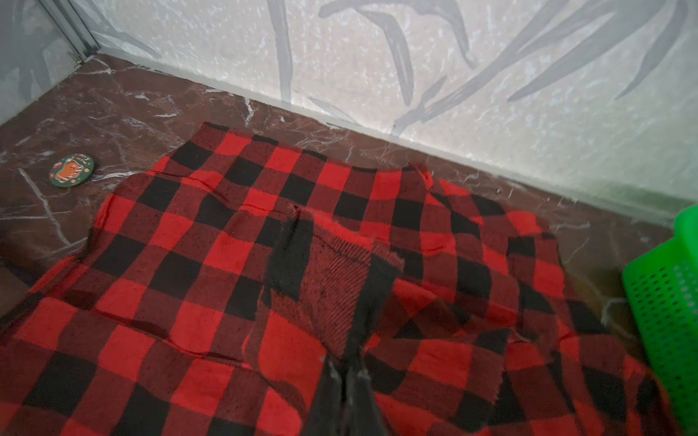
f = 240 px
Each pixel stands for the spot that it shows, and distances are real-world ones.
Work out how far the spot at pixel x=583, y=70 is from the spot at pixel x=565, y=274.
23.6 centimetres

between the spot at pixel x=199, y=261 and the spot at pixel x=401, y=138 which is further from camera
The spot at pixel x=401, y=138

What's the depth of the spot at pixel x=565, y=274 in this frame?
32.0 centimetres

